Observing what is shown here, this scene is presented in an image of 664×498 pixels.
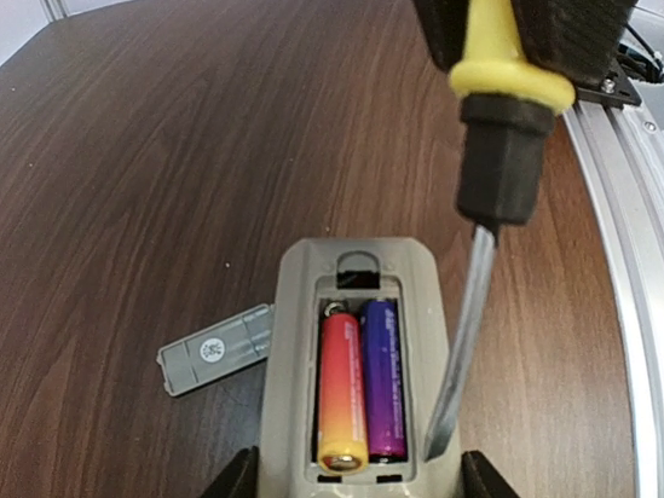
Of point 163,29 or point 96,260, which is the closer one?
point 96,260

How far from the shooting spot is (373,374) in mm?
94

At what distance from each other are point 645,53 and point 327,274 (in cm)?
44.1

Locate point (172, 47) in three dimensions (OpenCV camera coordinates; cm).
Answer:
(-15.9, -19.8, 34.9)

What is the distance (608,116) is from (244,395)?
31.0 centimetres

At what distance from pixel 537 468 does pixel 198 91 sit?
324 millimetres

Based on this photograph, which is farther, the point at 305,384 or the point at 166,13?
the point at 166,13

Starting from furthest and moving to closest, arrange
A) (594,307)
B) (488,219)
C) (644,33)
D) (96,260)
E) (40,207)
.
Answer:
(644,33) → (40,207) → (96,260) → (594,307) → (488,219)

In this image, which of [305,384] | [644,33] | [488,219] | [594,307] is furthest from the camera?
[644,33]

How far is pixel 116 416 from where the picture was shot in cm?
15.5

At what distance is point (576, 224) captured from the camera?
0.196 m

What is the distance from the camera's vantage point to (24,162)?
0.272 metres

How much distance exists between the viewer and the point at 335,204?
214mm

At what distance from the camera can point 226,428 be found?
0.151 meters

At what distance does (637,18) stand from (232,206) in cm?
55.8

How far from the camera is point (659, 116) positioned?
0.816 feet

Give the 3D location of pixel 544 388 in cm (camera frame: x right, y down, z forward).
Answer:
(8.9, 5.9, 14.9)

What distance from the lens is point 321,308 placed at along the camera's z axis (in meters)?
0.111

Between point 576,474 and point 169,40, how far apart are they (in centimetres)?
46.9

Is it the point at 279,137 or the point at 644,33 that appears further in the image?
the point at 644,33

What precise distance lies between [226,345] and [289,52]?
254 millimetres

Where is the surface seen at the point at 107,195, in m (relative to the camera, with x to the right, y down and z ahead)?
(-0.145, -0.035, 0.235)

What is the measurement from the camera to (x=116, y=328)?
0.180m
